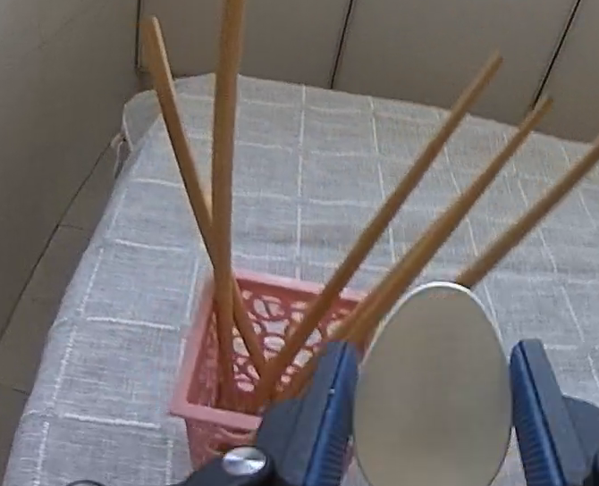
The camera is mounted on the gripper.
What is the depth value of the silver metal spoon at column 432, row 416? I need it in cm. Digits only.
9.9
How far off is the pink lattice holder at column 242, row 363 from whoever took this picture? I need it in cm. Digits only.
25.0
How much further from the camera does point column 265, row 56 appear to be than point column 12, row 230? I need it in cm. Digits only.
31.0
